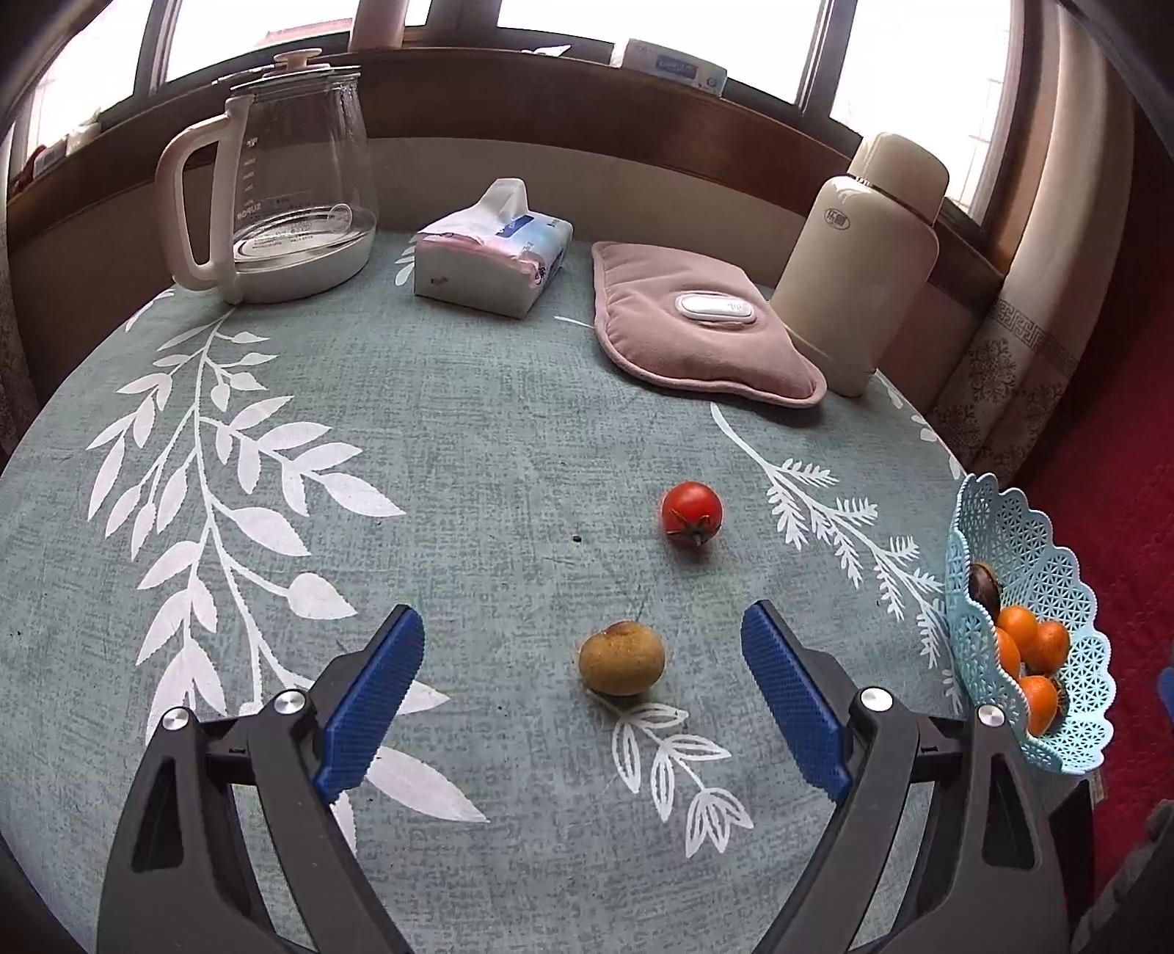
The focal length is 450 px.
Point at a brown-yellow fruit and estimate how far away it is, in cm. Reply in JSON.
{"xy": [622, 657], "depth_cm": 13.5}
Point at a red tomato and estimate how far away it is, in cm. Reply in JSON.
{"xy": [692, 512], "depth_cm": 18.8}
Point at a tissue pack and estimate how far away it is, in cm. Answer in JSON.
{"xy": [492, 253], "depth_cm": 27.7}
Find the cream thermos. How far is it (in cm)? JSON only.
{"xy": [866, 257], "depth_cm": 27.8}
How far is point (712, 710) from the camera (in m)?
0.147
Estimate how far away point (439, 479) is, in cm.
19.5
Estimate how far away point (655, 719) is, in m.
0.143
